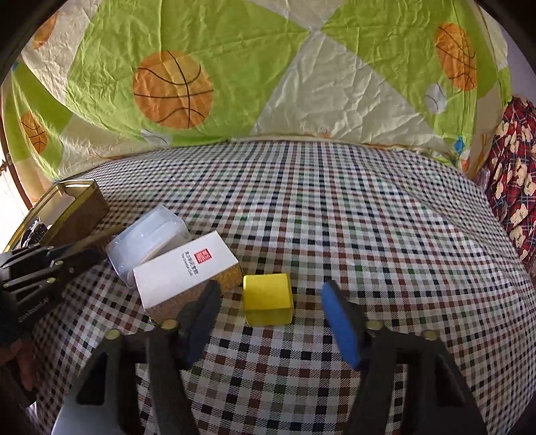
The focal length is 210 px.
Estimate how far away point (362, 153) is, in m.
0.305
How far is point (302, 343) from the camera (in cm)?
11.8
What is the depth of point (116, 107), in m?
0.257
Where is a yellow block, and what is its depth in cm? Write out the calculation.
Pixel: (266, 298)
Edge pixels: (242, 301), (293, 298)
Size in pixels = √((293 - 242)² + (301 - 298)²) = 51 px
True size ≈ 2.9 cm
Depth = focal length · true size / size in pixels = 210 · 2.9 / 51 = 11.9 cm
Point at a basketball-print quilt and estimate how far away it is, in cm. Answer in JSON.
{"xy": [268, 67], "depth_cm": 24.0}
